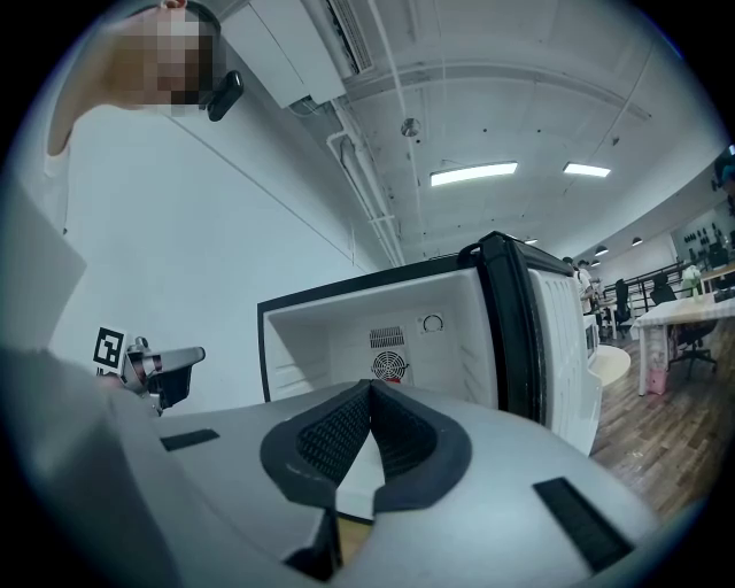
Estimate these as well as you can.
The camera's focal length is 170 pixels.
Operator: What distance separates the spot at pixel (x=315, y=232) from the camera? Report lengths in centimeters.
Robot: roughly 153.0 cm
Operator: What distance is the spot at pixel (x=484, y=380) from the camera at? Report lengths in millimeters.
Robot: roughly 185 mm
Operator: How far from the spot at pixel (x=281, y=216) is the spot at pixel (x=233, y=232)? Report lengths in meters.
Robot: roughly 0.455 m
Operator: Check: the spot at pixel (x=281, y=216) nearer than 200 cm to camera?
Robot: yes
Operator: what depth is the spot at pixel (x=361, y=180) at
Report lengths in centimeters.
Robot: roughly 173.5 cm
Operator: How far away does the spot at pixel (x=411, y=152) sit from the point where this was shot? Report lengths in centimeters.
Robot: roughly 158.6 cm
